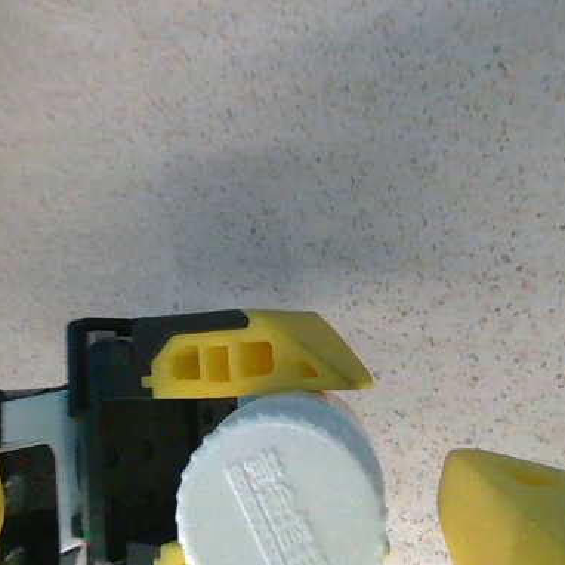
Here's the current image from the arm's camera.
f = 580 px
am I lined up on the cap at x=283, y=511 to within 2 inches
Yep
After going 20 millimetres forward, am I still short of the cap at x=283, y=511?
Nope
